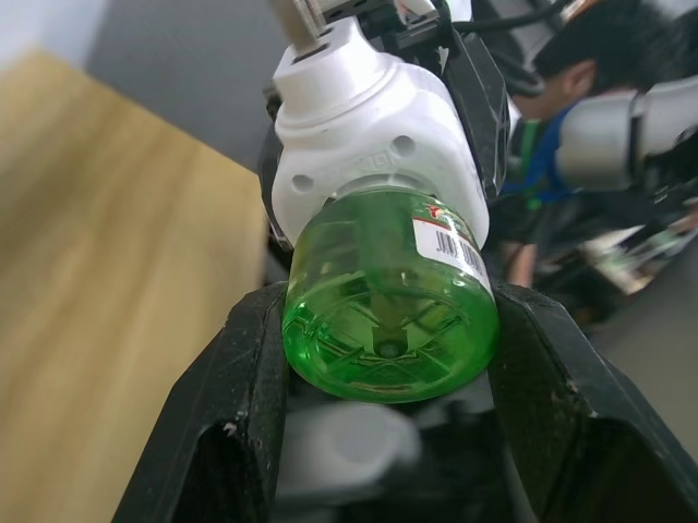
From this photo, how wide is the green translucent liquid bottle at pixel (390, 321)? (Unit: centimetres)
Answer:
3.8 cm
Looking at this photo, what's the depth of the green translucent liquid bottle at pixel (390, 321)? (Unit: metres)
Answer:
0.078 m
